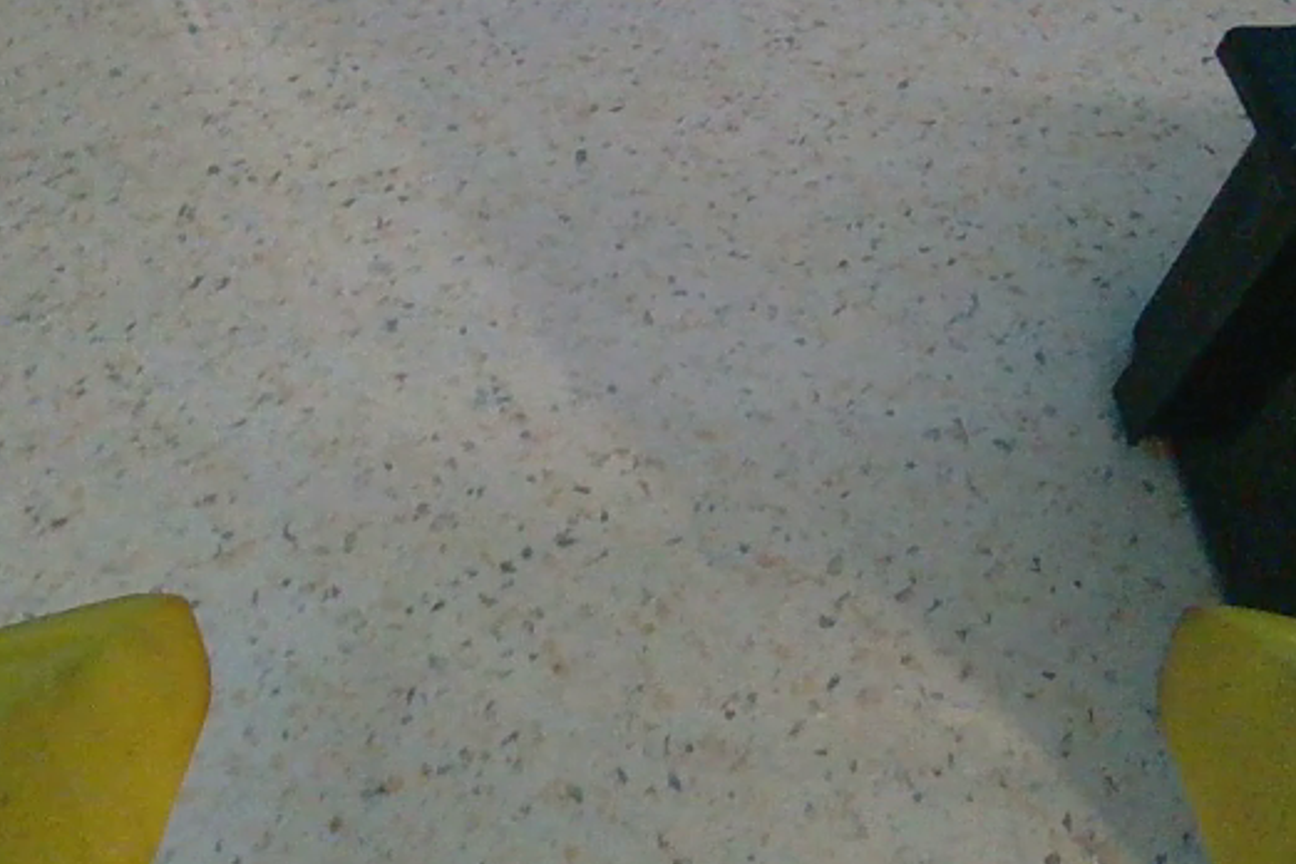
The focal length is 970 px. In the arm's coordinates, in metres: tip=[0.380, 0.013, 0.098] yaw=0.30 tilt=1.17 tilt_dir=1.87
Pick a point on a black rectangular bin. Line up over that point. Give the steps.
Black rectangular bin: at (1292, 368)
Where the gripper would land: (670, 844)
Error right in the image ≈ 0.103 m
Error up in the image ≈ 0.063 m
Image right, in the arm's axes = (cos(yaw), sin(yaw)) = (cos(0.30), sin(0.30)) = (0.955, 0.296)
Image up, in the arm's axes = (-sin(yaw), cos(yaw)) = (-0.296, 0.955)
Move = error right · image right + error up · image up = 0.103 · (0.955, 0.296) + 0.063 · (-0.296, 0.955) = (0.080, 0.091) m
Goal = tip + move = (0.380, 0.013) + (0.080, 0.091) = (0.460, 0.104) m
Distance to move = √(0.080² + 0.091²) = 0.121 m
Already lined up (within 0.02 m)? 0.121 ≥ 0.02, so no
